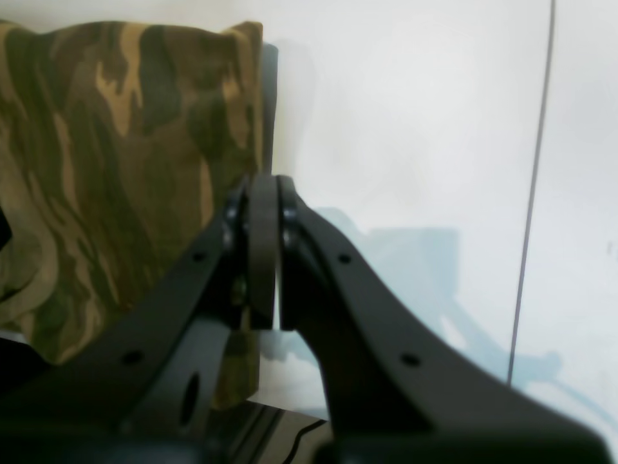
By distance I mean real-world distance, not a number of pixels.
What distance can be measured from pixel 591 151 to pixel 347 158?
10.5cm

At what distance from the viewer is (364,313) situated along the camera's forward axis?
68 millimetres

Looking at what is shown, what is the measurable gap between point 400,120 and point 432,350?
144 mm

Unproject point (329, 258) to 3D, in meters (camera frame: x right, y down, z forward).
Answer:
(0.004, 0.006, 0.082)

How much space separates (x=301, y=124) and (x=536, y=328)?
6.24 inches

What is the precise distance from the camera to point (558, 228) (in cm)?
17.6

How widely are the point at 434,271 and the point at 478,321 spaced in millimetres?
34

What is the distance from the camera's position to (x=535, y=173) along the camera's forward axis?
0.568 ft

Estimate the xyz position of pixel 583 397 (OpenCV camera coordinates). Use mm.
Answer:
(137, 83, 192)

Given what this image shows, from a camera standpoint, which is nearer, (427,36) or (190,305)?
(190,305)

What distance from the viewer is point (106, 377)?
0.164 ft

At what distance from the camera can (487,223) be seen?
0.599ft

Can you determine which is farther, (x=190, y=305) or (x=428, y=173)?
(x=428, y=173)

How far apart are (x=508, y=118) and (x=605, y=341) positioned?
4.56 inches

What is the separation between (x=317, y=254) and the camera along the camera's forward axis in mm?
85

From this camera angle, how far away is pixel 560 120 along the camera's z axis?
0.546 feet

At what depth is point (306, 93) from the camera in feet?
0.623

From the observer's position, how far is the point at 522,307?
0.617 feet

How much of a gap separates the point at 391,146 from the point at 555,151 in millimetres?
70

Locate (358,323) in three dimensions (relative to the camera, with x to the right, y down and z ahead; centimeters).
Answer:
(0.9, 1.6, 6.5)

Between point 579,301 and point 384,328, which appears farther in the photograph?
point 579,301
